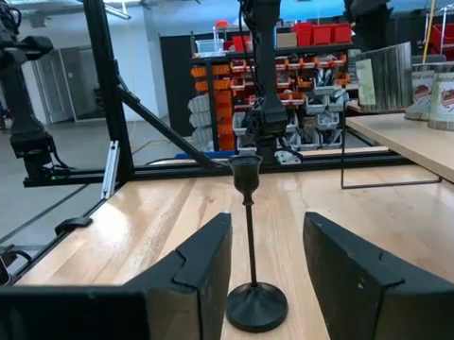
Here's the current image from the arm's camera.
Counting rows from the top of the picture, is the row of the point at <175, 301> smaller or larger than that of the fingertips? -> larger
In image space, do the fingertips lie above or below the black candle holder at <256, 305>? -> above
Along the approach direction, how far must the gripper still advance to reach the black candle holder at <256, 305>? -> 15.3 centimeters
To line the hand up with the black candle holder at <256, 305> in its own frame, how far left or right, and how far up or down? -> right by 1.0 centimeters; down by 18.6 centimeters
